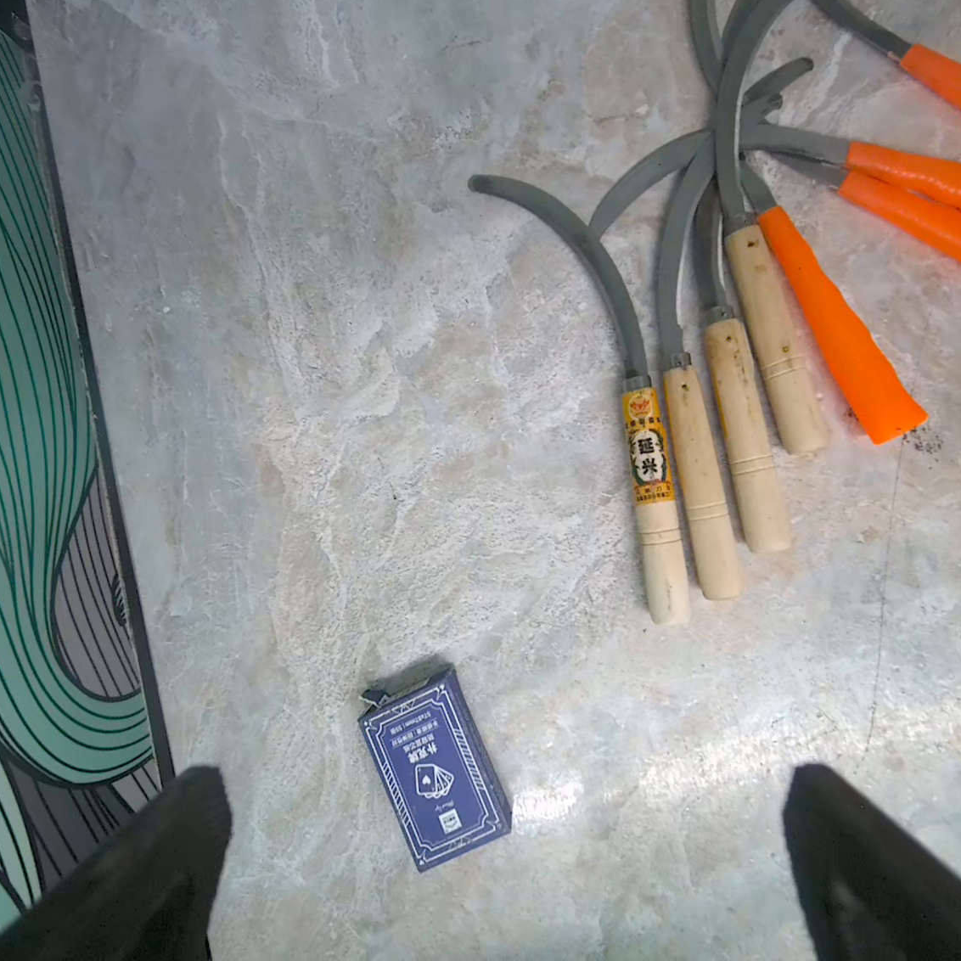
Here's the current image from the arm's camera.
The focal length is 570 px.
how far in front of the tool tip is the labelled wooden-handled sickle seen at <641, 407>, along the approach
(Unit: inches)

9.8

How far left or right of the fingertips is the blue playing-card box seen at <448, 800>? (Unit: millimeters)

left by 32

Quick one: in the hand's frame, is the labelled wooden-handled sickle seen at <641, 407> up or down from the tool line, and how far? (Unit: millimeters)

down by 36

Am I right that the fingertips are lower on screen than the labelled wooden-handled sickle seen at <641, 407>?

yes

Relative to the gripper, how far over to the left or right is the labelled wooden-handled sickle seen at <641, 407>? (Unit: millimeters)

right by 81

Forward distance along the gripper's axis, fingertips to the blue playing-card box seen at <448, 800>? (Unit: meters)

0.152

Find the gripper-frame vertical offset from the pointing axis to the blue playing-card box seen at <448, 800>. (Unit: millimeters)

down by 227

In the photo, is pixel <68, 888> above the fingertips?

no

